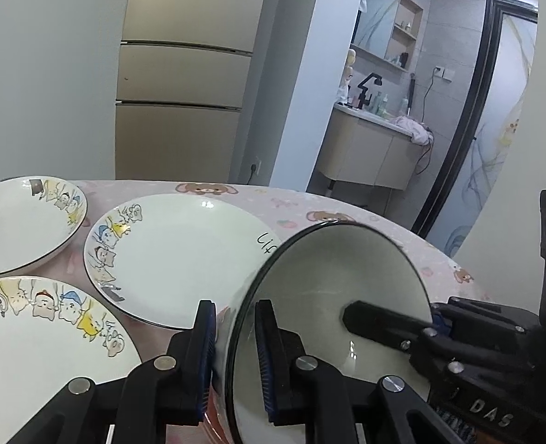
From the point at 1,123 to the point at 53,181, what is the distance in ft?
5.32

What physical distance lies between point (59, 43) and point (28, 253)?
1552mm

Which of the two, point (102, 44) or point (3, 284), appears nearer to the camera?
point (3, 284)

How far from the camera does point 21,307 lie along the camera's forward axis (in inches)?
6.18

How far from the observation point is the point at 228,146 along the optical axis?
1221 millimetres

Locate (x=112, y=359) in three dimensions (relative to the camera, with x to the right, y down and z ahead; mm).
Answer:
(-109, 95, 157)

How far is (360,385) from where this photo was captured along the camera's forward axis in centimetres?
7.3

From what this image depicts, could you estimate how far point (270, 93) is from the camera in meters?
1.46

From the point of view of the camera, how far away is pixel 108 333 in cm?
16.6

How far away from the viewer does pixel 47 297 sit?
0.17 meters

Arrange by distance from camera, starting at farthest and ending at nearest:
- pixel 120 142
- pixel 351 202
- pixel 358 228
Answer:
pixel 351 202 → pixel 120 142 → pixel 358 228

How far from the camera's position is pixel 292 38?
4.030 feet

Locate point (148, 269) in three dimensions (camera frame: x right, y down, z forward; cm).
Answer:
(-12.4, 4.8, 26.3)

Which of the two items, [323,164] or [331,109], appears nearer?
[331,109]

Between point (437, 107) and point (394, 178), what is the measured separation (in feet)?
2.23

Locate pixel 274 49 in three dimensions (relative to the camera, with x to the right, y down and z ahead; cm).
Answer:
(3.9, -97.8, 140.2)

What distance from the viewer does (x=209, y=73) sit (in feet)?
3.29

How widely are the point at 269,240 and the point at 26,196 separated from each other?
13.32 inches

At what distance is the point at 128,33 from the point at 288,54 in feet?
2.59

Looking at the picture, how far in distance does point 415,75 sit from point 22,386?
2.55 metres

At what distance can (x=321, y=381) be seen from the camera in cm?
7.0

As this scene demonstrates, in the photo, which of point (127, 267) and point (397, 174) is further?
point (397, 174)

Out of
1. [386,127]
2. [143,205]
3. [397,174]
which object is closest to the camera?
[143,205]
